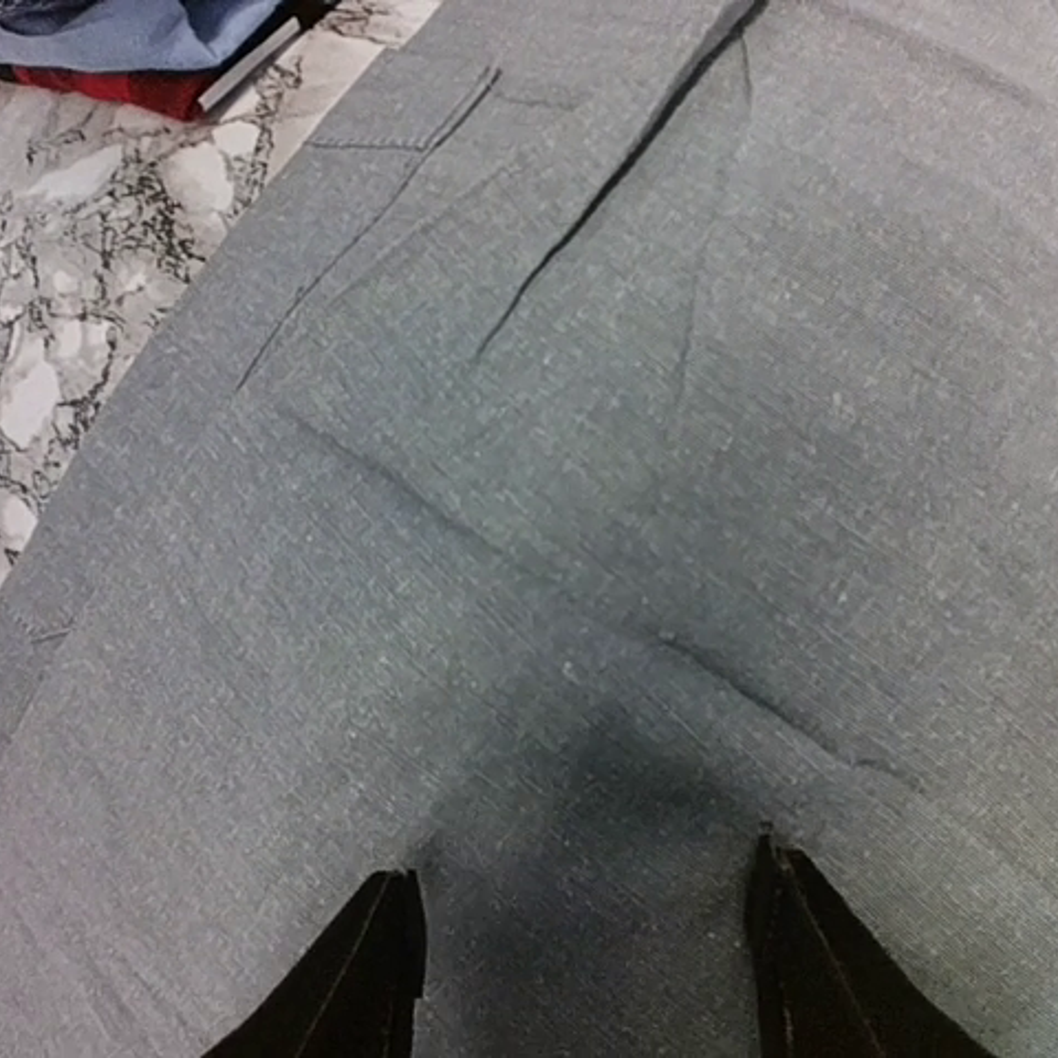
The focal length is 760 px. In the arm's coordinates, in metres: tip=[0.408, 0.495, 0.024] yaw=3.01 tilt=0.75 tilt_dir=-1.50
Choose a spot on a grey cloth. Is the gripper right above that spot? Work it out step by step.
Grey cloth: pixel (713, 417)
Where the gripper would land: (581, 904)
Error right in the picture ≈ 0.021 m
Error up in the picture ≈ 0.070 m
Picture right, in the arm's axes = (cos(yaw), sin(yaw)) = (cos(3.01), sin(3.01)) = (-0.991, 0.131)
Picture up, in the arm's axes = (-sin(yaw), cos(yaw)) = (-0.131, -0.991)
Move = error right * picture right + error up * picture up = 0.021 * (-0.991, 0.131) + 0.070 * (-0.131, -0.991) = (-0.030, -0.067) m
Goal = tip + move = (0.408, 0.495) + (-0.030, -0.067) = (0.378, 0.428) m
Distance to move = sqrt((-0.030)^2 + (-0.067)^2) = 0.073 m
Lined up (within 0.02 m)? 0.073 >= 0.02, so no
